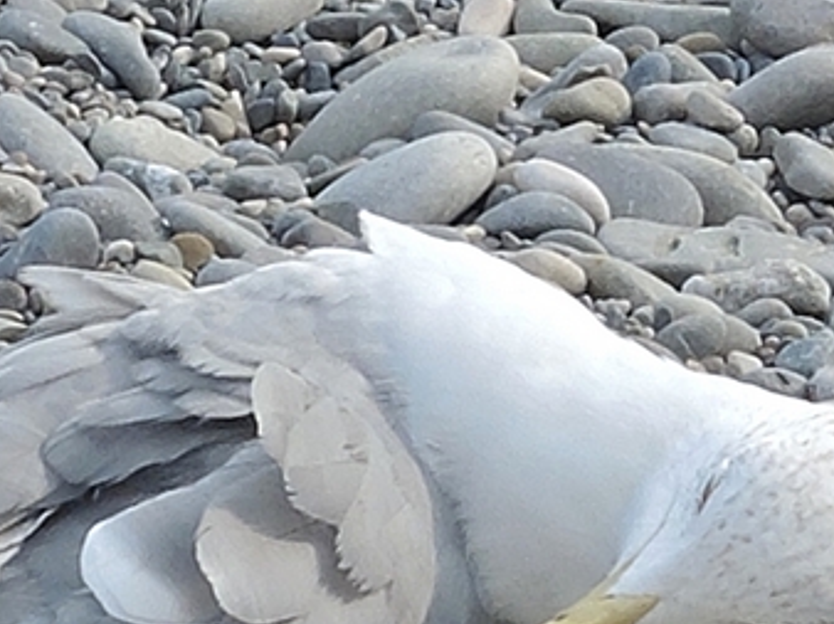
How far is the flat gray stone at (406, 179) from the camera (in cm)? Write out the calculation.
Edge pixels: (317, 215), (496, 154)
Physical span ≈ 32.0 cm
Span in the image = √((496 − 317)² + (215 − 154)²) = 189 px
Focal length ≈ 3210 px
Distance from the camera = focal length × physical span / span in the image = 3210 × 32.0 / 189 = 543.5 cm
